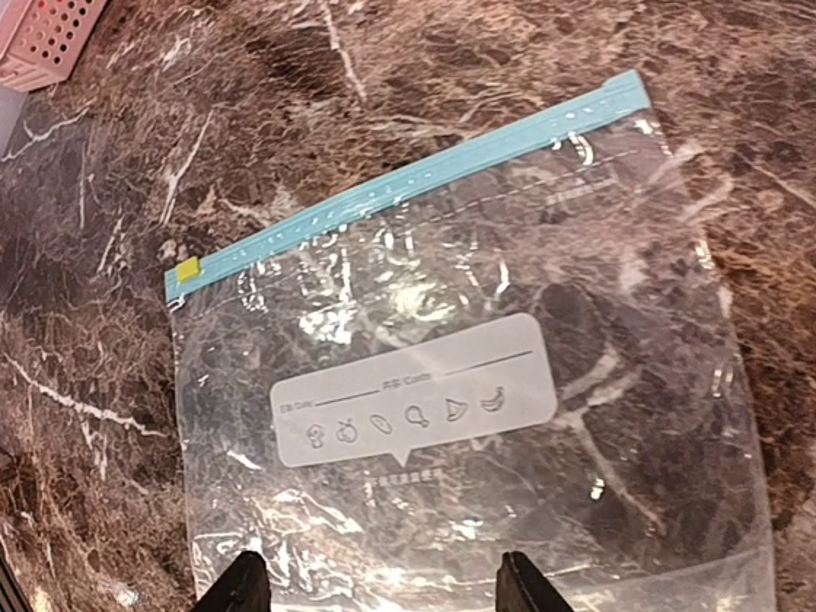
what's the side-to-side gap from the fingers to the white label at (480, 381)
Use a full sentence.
To be in line with the white label, the fingertips should slide 3.1 cm right.
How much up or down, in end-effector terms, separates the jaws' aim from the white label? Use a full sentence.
To line the gripper up with the white label in its own frame, it must move 0.3 cm up.
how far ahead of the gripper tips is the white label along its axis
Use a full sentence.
The remaining forward travel before the fingers are even with the white label is 7.2 cm.
